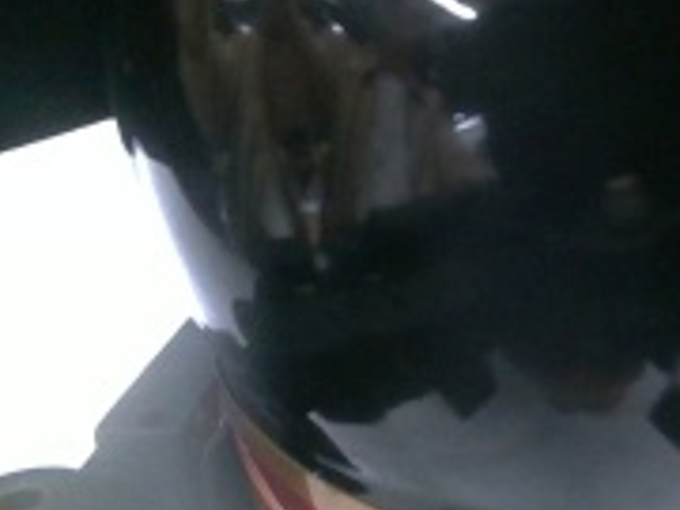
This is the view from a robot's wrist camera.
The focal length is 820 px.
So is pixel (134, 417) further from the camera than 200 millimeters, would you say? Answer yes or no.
no

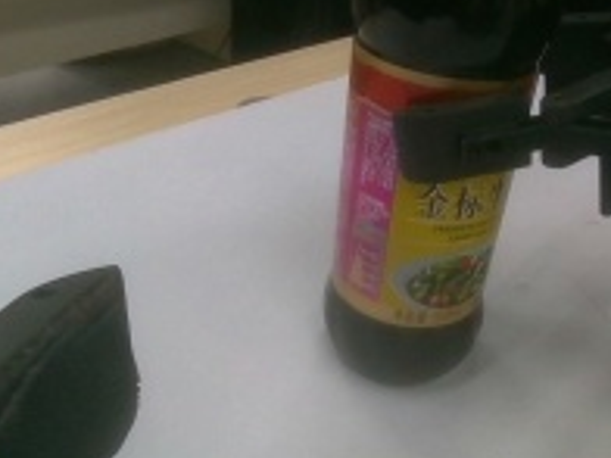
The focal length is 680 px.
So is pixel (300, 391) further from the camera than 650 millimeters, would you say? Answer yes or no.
no

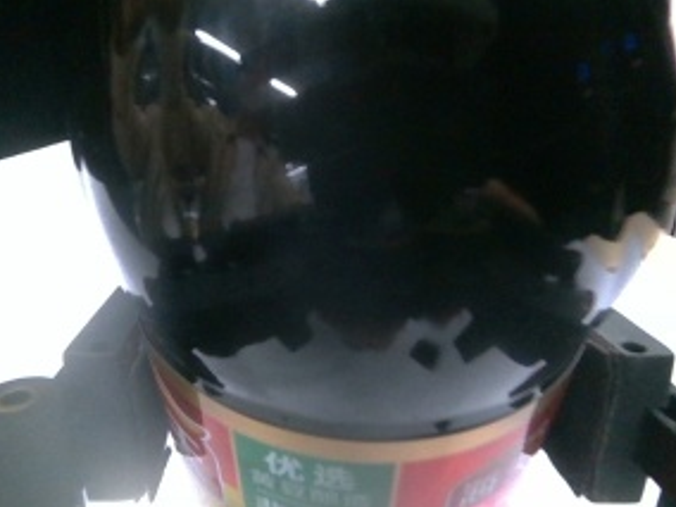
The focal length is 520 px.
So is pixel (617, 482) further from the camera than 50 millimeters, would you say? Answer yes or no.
yes

